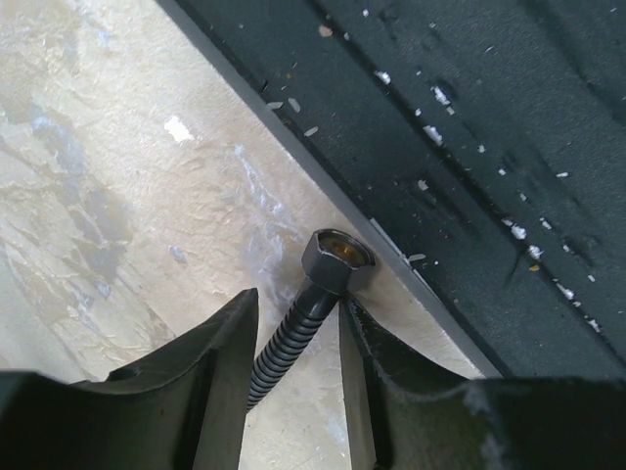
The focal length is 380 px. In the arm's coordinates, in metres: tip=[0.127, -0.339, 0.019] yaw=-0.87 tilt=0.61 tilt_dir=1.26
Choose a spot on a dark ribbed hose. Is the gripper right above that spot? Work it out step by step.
Dark ribbed hose: at (314, 303)
Spot straight below the gripper: (298, 301)
Gap right in the picture: about 0.009 m
Gap up in the picture: about 0.003 m
Picture right, in the arm's axes = (cos(yaw), sin(yaw)) = (cos(-0.87), sin(-0.87)) = (0.645, -0.764)
Picture up, in the arm's axes = (-sin(yaw), cos(yaw)) = (0.764, 0.645)
Move = gap right * picture right + gap up * picture up = 0.009 * (0.645, -0.764) + 0.003 * (0.764, 0.645) = (0.008, -0.005) m
Target = tip + move = (0.127, -0.339) + (0.008, -0.005) = (0.135, -0.344) m
Distance to move = sqrt(0.008^2 + (-0.005)^2) = 0.009 m
Lined up (within 0.02 m)? 0.009 < 0.02, so yes
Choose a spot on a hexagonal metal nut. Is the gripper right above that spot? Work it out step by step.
Hexagonal metal nut: at (339, 268)
Spot straight below the gripper: (298, 301)
Gap right in the picture: about 0.018 m
Gap up in the picture: about 0.019 m
Picture right, in the arm's axes = (cos(yaw), sin(yaw)) = (cos(-0.87), sin(-0.87)) = (0.645, -0.764)
Picture up, in the arm's axes = (-sin(yaw), cos(yaw)) = (0.764, 0.645)
Move = gap right * picture right + gap up * picture up = 0.018 * (0.645, -0.764) + 0.019 * (0.764, 0.645) = (0.026, -0.001) m
Target = tip + move = (0.127, -0.339) + (0.026, -0.001) = (0.153, -0.340) m
Distance to move = sqrt(0.026^2 + (-0.001)^2) = 0.026 m
Lined up (within 0.02 m)? 0.026 >= 0.02, so no
